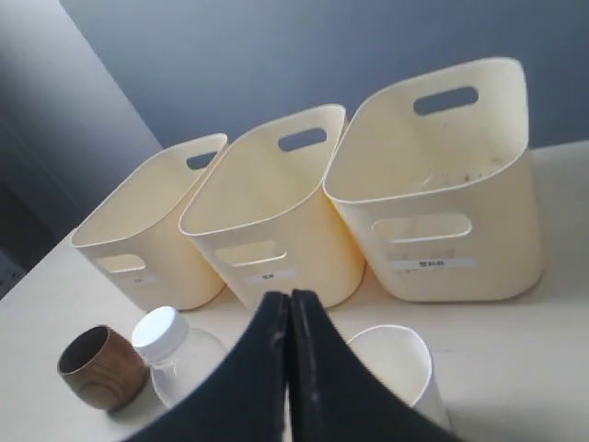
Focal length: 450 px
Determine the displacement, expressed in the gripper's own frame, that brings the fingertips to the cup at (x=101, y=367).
The TCP reaches the cup at (x=101, y=367) after a tool-frame translation of 7.8 inches left, 10.2 inches down and 11.4 inches forward.
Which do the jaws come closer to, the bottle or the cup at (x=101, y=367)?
Relative to the fingertips, the closer of the bottle and the cup at (x=101, y=367) is the bottle.
